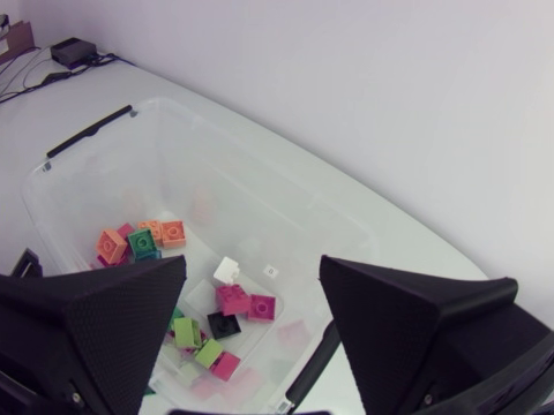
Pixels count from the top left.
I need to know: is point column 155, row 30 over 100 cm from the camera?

Nope.

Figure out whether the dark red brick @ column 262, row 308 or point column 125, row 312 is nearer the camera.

It's point column 125, row 312.

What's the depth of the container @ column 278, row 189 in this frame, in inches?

Around 9.2 in.

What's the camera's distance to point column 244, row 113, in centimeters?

The depth is 57.0 cm.

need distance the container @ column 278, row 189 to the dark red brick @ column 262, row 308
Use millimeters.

It comes to 154 mm.

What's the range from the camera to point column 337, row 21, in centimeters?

34.0 cm.

